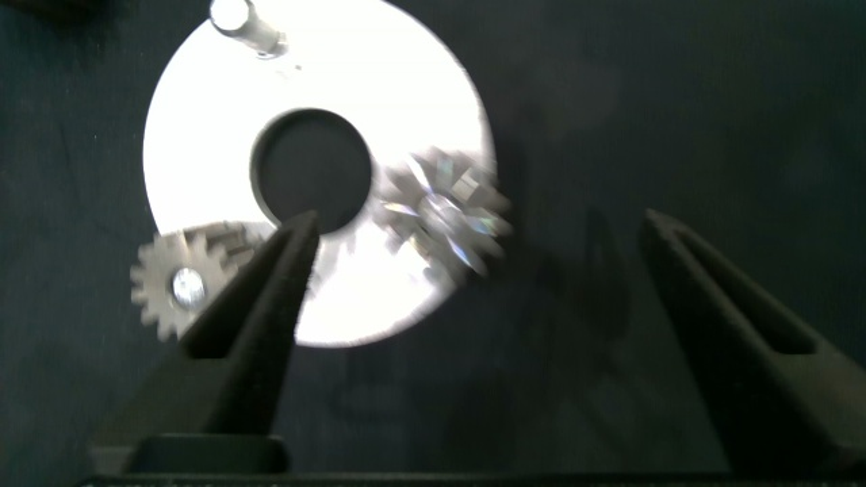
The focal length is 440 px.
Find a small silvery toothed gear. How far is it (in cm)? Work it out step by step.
Position in the image: (194, 259)
Edges: (140, 313), (222, 223)
Apparent span = sqrt((222 - 140)^2 + (313 - 223)^2) = 122 px
True span: about 4.1 cm
Depth = focal length * true span / apparent span = 440 * 4.1 / 122 = 14.8 cm
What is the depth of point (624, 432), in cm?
18.9
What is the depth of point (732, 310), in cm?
8.7
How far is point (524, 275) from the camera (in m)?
0.18
